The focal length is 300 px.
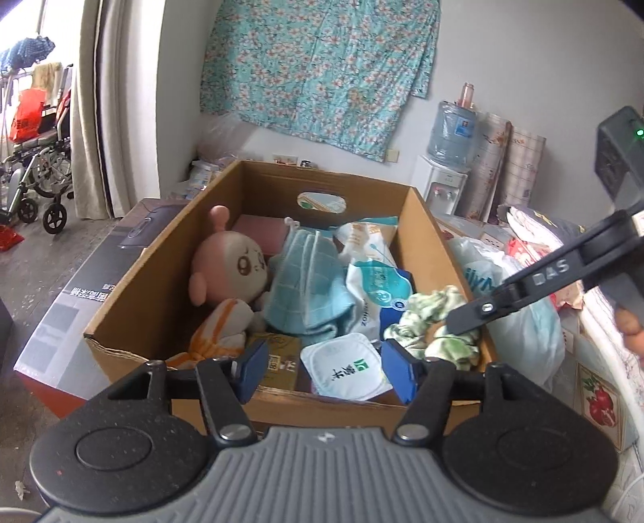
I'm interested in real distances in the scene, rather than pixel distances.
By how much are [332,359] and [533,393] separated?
0.180 meters

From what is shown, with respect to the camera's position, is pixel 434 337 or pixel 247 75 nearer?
pixel 434 337

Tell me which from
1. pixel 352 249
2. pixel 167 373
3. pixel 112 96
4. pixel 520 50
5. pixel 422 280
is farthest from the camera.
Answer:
pixel 520 50

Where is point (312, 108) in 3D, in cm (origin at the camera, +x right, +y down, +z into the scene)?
(-7.9, -99.8, 161.4)

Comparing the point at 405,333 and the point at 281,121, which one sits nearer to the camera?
the point at 405,333

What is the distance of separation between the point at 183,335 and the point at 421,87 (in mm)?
1884

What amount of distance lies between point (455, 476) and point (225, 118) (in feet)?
6.336

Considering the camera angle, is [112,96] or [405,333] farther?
[112,96]

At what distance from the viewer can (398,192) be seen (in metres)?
0.466

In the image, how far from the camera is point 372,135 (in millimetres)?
1717

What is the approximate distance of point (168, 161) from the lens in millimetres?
1357

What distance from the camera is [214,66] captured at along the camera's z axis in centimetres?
139.9

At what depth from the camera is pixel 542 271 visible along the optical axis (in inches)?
4.77

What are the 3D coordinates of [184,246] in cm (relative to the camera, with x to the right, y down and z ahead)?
(-14.5, -2.9, 28.6)

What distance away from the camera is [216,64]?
1393 millimetres

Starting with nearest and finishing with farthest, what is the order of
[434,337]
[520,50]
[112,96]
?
[434,337] < [112,96] < [520,50]

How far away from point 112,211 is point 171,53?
34.21 inches

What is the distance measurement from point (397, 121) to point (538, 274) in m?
1.834

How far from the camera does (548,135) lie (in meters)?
1.584

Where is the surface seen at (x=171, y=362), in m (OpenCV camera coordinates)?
(-0.130, 0.074, 0.224)

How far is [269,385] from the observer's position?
0.790 feet

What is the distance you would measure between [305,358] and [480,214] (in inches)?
79.29

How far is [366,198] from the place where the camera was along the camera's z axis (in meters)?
0.477
